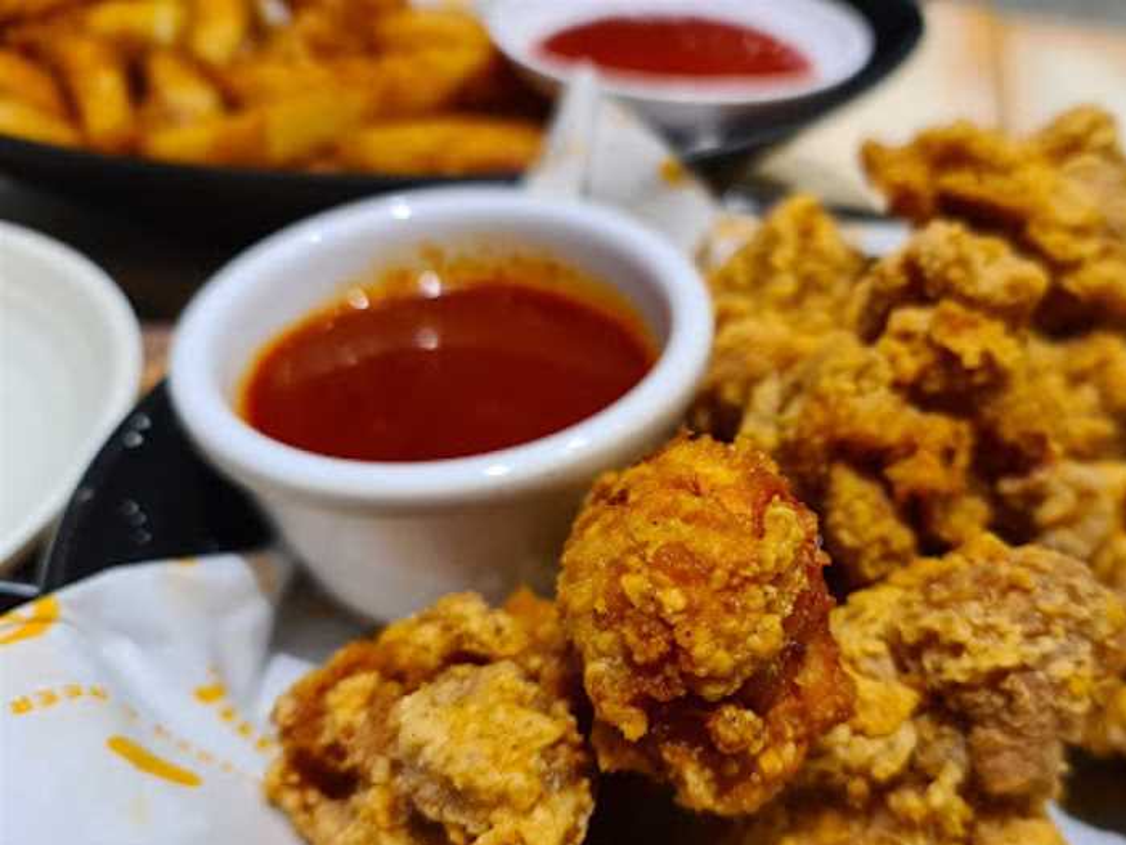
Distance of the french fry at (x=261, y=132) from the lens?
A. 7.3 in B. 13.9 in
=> B.
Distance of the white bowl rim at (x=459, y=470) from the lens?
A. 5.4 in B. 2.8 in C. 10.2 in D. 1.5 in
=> C.
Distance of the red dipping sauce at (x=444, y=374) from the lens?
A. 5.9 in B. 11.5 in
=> B.
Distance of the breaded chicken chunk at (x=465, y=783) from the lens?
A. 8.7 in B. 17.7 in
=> A.
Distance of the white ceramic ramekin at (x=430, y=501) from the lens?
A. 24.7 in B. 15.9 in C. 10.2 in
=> C.
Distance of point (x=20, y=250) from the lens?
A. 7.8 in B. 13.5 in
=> B.
